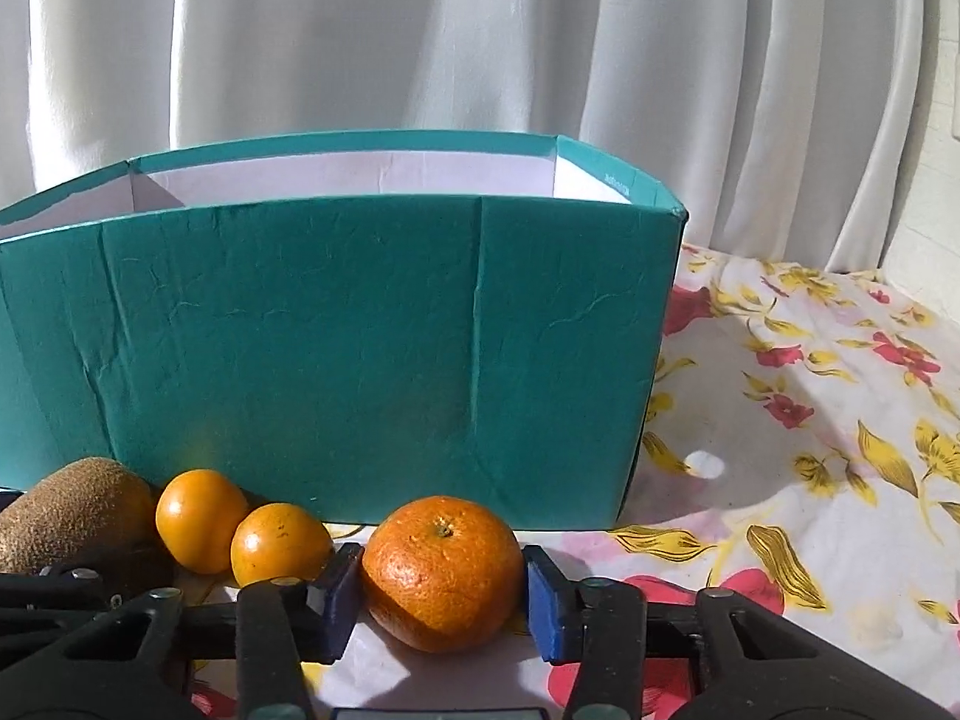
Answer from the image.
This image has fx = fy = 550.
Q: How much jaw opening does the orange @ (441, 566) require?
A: 1.5 in
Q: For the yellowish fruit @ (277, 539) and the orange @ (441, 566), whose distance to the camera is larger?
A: the yellowish fruit
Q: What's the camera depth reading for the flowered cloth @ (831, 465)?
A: 8.4 in
